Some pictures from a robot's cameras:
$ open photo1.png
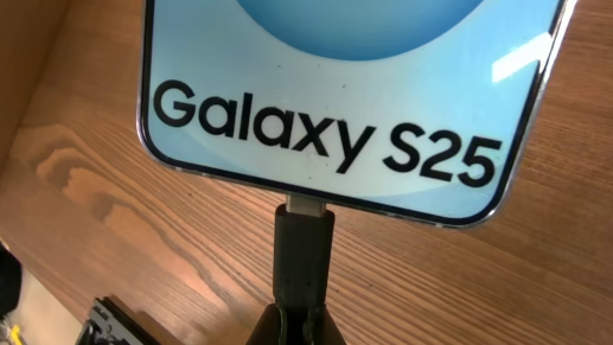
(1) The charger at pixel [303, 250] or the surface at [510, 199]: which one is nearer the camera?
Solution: the charger at pixel [303, 250]
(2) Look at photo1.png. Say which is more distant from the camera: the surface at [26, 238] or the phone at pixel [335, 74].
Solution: The surface at [26, 238] is deeper.
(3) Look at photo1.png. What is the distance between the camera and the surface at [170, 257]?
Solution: About 491 mm.
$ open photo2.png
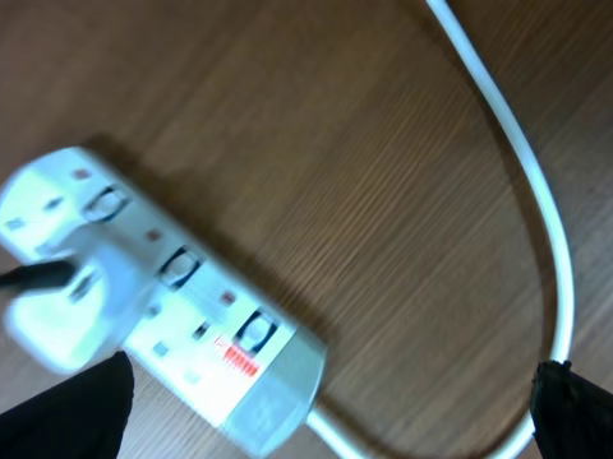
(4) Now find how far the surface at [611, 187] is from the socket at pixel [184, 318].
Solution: Estimated: 243 mm.
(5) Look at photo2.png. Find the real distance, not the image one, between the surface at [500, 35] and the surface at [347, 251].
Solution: Straight line: 149 mm.
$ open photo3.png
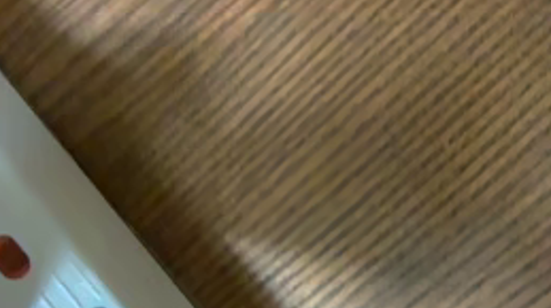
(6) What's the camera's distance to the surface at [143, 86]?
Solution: Roughly 131 mm.
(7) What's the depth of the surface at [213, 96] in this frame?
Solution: It's 128 mm away.
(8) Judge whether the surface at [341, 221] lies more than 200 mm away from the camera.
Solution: No
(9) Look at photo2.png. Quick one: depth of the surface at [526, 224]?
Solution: I'd estimate 223 mm.
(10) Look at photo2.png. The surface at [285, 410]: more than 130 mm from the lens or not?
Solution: Yes
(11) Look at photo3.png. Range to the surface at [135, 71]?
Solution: 131 mm.
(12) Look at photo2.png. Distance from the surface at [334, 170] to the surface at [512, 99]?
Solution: 108 mm
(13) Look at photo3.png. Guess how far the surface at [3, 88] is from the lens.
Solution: Estimated at 132 mm.
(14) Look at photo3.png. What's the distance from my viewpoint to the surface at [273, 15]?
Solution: It's 122 mm away.
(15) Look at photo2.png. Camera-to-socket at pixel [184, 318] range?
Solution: Roughly 225 mm from the viewpoint.
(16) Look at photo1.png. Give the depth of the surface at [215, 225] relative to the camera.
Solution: Approximately 470 mm.
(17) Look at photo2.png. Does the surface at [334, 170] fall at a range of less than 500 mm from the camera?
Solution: Yes
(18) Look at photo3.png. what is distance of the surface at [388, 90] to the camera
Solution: Maybe 118 mm.
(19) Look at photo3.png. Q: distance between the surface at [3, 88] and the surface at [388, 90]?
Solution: About 70 mm, straight-line.
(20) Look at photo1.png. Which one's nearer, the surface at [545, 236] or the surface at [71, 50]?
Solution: It's the surface at [545, 236].
